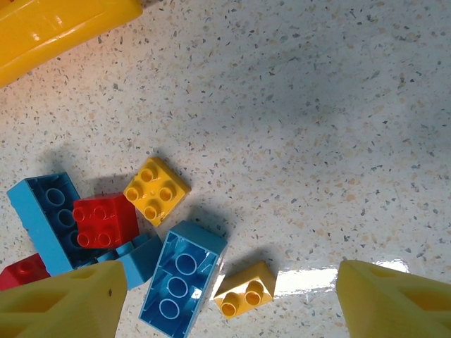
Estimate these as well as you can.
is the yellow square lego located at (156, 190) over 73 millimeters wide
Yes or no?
No.
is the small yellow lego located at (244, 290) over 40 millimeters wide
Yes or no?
No.
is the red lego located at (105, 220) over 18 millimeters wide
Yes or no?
Yes.
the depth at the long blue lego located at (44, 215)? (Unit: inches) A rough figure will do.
7 inches.
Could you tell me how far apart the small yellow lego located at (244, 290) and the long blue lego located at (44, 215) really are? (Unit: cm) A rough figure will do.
13 centimeters.
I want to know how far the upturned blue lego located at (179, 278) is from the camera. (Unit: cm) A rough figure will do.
16 centimeters.
